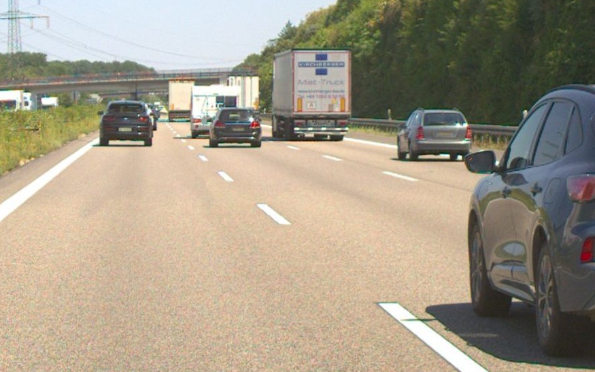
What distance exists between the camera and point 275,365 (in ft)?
45.4

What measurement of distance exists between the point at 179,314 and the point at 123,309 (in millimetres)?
627

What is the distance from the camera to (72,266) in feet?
71.7

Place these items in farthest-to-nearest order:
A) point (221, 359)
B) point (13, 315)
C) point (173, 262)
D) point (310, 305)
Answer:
1. point (173, 262)
2. point (310, 305)
3. point (13, 315)
4. point (221, 359)

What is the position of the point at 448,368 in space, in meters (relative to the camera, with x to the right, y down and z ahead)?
(0.87, 1.05, 13.58)

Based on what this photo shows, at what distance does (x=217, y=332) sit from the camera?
51.4 ft

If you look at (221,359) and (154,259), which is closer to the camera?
(221,359)

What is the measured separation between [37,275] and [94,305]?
3310mm

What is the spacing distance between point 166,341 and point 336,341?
1.10m

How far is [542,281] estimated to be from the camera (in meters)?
15.0

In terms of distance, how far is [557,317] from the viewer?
15.2 meters

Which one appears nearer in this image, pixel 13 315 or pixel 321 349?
pixel 321 349

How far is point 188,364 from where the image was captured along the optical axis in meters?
13.8

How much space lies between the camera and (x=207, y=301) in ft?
59.4

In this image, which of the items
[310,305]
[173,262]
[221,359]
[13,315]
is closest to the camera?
[221,359]

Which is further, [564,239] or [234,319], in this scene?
[234,319]

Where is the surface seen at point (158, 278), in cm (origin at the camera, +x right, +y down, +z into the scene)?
(-120, 80, 2010)

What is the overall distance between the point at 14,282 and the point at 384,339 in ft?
17.7

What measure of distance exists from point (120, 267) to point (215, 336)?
6.56 meters

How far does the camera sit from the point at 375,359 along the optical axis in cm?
1411

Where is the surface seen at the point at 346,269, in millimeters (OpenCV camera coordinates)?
(459, 776, 21892)

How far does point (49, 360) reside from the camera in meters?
13.8

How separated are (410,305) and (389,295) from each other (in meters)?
1.28
